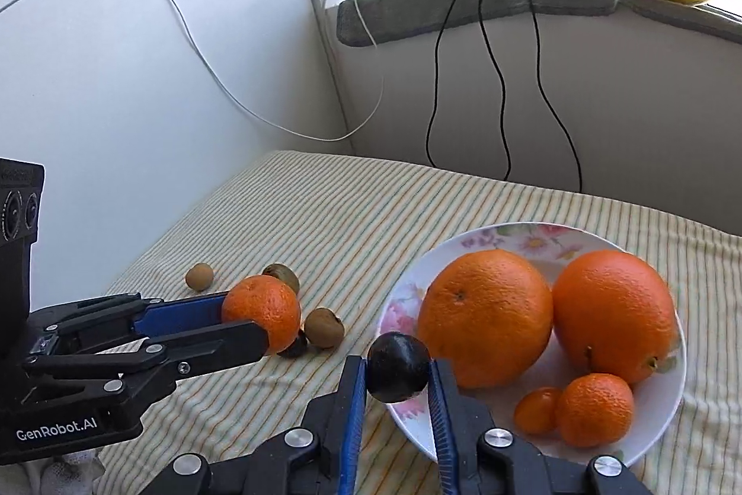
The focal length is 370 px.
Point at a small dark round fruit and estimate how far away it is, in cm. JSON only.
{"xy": [398, 367], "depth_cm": 11.4}
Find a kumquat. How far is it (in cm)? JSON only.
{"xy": [537, 410], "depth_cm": 16.1}
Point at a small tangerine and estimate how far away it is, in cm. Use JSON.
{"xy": [594, 409], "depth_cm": 13.0}
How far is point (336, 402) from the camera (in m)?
0.092
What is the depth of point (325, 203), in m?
0.375
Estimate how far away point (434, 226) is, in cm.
31.5
